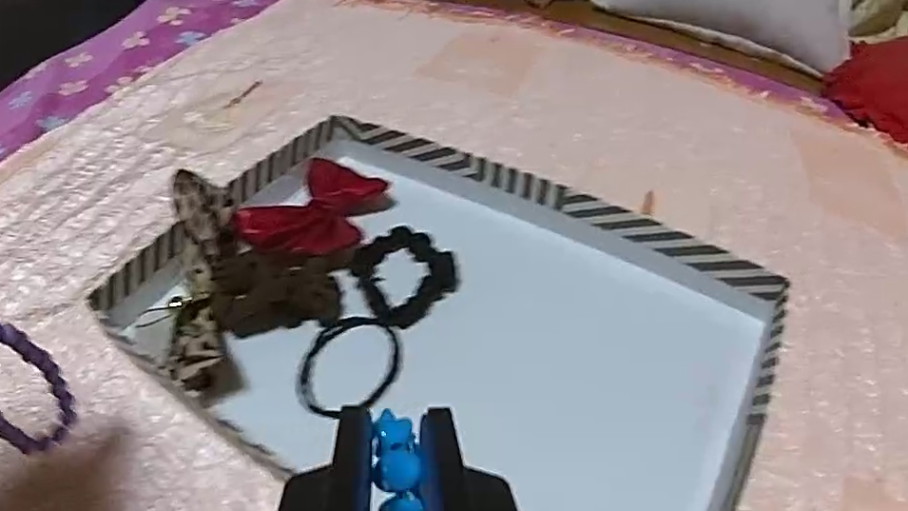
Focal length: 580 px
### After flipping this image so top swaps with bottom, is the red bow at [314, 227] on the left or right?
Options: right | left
left

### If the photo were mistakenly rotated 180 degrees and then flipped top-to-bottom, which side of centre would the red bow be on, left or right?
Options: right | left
right

